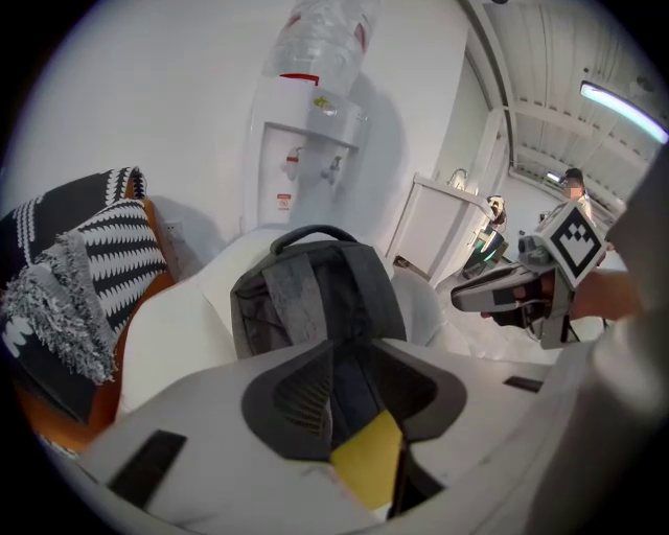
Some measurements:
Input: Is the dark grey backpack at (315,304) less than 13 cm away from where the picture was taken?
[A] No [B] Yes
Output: [A] No
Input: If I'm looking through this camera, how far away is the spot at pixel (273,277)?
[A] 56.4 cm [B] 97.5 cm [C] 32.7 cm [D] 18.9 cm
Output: [D] 18.9 cm
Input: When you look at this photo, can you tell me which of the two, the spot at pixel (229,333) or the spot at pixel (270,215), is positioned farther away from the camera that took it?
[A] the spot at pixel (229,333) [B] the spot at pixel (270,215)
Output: [B] the spot at pixel (270,215)
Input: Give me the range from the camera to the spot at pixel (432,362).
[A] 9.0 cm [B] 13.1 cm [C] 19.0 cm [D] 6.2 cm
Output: [D] 6.2 cm
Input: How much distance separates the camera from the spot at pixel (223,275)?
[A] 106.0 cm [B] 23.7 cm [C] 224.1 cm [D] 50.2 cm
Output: [B] 23.7 cm
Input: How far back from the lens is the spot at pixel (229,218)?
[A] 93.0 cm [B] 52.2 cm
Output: [B] 52.2 cm
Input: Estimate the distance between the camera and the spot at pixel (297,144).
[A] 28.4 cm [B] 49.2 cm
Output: [A] 28.4 cm
